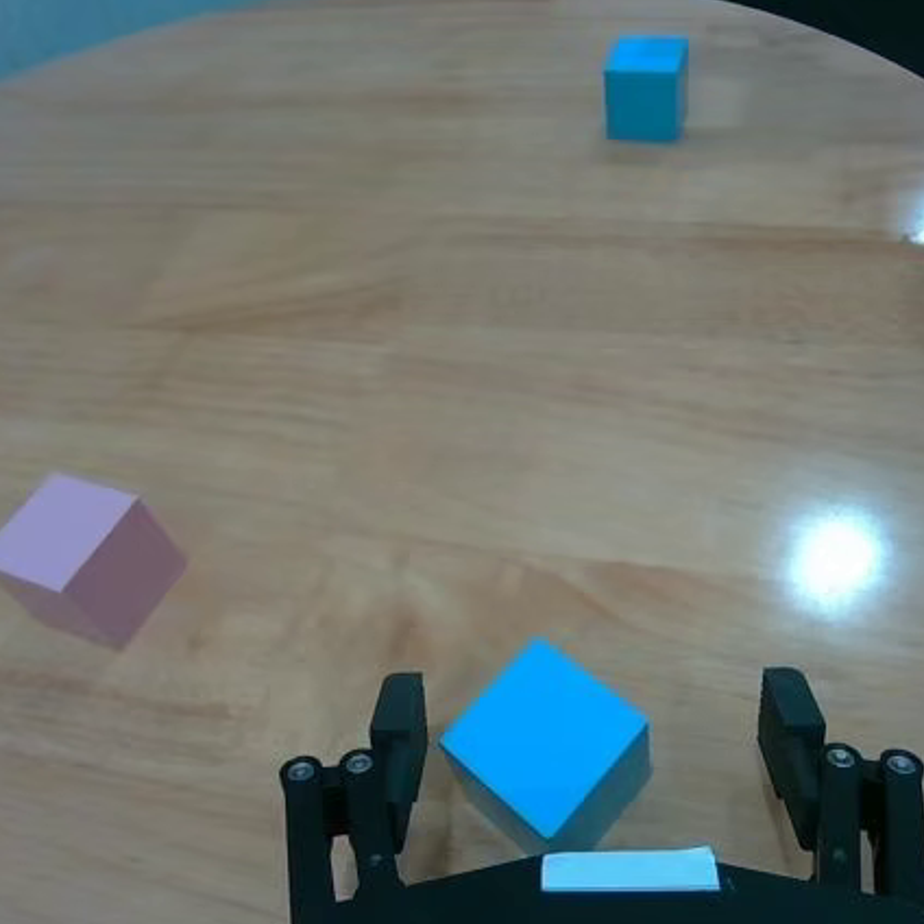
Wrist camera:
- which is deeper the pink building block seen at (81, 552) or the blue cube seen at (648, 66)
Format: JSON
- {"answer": "blue cube"}
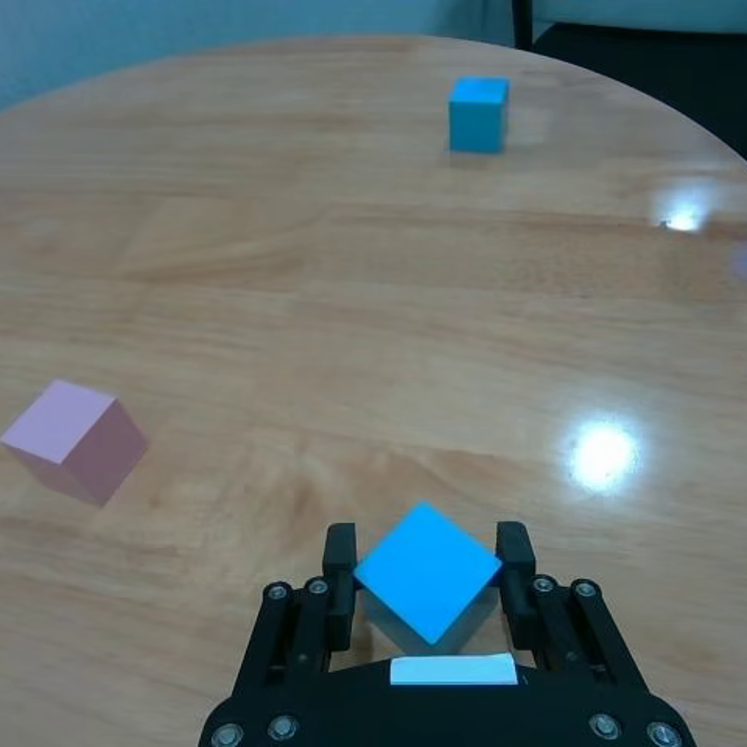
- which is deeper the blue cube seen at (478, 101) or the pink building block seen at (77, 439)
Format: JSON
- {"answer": "blue cube"}
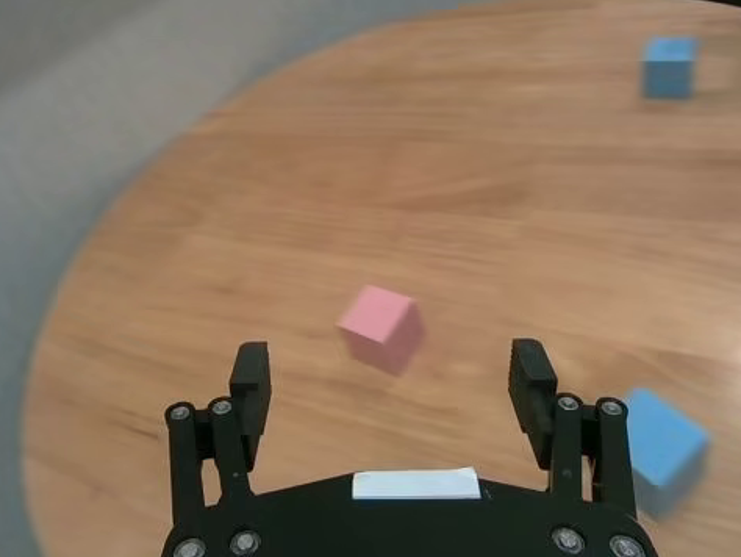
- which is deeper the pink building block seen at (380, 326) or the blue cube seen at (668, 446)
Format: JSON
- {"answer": "pink building block"}
